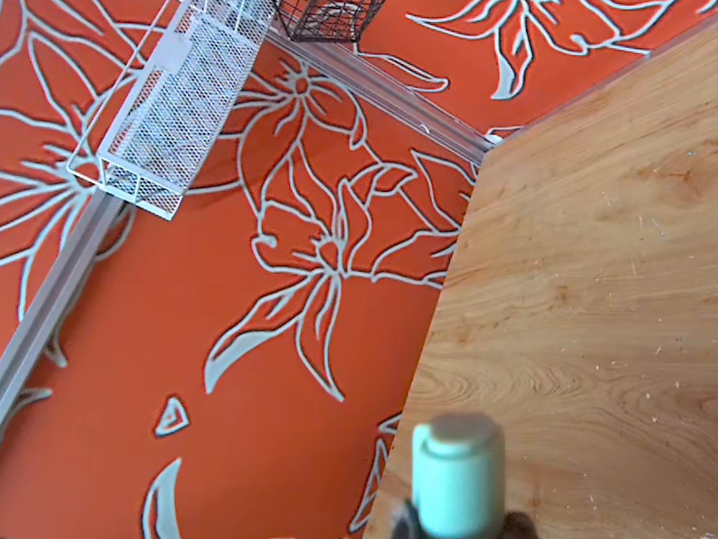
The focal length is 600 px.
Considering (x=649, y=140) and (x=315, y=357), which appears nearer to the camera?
(x=649, y=140)

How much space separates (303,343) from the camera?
82.1 centimetres

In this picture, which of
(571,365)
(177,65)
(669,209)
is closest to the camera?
(669,209)

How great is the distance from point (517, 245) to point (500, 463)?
2.031 ft

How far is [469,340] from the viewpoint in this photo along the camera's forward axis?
704 millimetres

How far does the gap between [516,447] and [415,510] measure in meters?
0.48

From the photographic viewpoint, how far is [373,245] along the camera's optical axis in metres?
0.87

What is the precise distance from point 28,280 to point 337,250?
0.35 meters

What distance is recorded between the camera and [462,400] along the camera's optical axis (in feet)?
2.19

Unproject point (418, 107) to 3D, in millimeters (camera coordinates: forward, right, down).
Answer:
(889, 93, -231)

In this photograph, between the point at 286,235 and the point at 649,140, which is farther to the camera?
the point at 286,235

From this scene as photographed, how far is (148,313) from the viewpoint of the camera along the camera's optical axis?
769 millimetres

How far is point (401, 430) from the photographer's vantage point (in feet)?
2.56

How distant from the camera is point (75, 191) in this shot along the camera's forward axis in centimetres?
76.3

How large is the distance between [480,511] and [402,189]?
0.82m

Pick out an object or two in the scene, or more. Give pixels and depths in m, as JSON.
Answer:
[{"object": "matching pale mint pen cap", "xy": [458, 499], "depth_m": 0.089}]

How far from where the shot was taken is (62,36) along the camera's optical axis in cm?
77.6

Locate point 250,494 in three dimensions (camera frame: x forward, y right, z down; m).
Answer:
(0.782, -0.120, 0.248)
